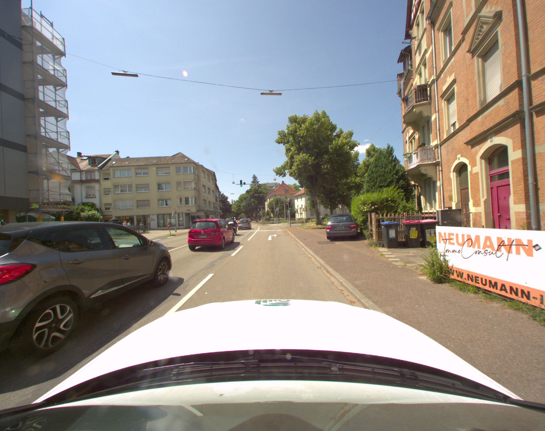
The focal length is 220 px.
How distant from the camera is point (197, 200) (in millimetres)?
42677

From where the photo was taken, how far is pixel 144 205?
40.1 meters

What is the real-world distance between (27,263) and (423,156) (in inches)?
594

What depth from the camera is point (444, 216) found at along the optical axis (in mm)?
8385

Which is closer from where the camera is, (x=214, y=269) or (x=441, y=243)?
(x=441, y=243)

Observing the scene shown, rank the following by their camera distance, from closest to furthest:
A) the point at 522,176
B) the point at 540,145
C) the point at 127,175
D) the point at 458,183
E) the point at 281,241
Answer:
1. the point at 540,145
2. the point at 522,176
3. the point at 458,183
4. the point at 281,241
5. the point at 127,175

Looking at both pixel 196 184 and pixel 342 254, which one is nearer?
pixel 342 254

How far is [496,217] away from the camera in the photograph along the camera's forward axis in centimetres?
759

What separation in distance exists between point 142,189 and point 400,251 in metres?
43.7

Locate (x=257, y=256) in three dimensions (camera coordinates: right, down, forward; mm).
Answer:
(-622, 1633, 8742)

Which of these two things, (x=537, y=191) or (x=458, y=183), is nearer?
(x=537, y=191)

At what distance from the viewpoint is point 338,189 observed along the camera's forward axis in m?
29.4

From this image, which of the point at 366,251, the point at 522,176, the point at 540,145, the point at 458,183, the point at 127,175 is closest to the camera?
the point at 540,145

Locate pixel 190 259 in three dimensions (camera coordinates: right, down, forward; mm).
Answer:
(-3175, 1688, 8319)

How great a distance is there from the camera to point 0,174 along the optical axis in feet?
34.1

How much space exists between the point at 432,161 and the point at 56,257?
14932 millimetres

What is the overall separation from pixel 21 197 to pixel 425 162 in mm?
21593

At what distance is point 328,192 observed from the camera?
31.3 meters

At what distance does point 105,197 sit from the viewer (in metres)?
42.1

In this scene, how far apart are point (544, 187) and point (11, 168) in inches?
825

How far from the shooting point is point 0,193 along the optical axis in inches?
408

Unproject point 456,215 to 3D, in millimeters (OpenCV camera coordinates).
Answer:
(8519, 10, 10180)

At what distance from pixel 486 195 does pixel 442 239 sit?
552 cm
